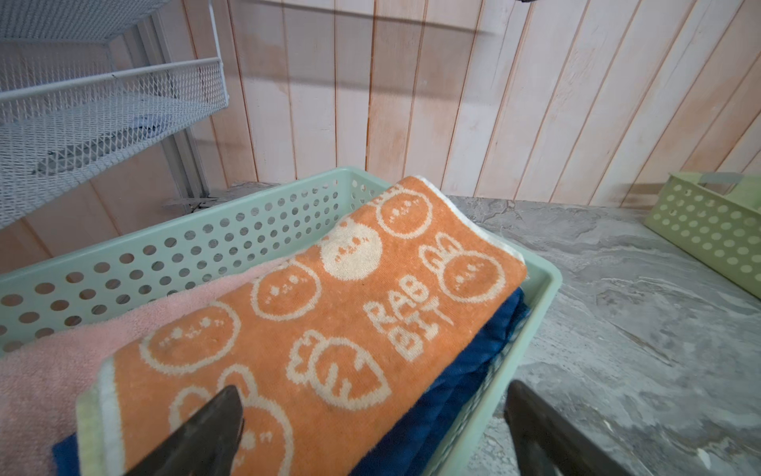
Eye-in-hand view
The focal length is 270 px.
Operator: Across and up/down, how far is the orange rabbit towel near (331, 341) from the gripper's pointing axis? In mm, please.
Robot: Left 24 millimeters, down 37 millimeters.
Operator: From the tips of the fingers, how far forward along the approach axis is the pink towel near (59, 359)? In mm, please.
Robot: Approx. 64 millimeters.
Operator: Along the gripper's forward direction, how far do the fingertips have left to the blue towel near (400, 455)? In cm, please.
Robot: Approx. 3.3 centimeters.
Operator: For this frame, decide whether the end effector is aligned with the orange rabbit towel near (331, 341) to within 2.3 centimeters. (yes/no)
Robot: No.
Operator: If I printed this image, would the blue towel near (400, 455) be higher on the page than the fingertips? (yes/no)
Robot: No.
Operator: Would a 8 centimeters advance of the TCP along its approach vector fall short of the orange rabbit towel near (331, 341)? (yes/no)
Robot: No.
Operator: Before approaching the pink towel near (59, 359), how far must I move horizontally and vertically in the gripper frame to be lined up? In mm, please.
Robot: Left 202 millimeters, down 52 millimeters.
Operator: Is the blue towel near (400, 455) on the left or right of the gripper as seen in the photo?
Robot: Right.
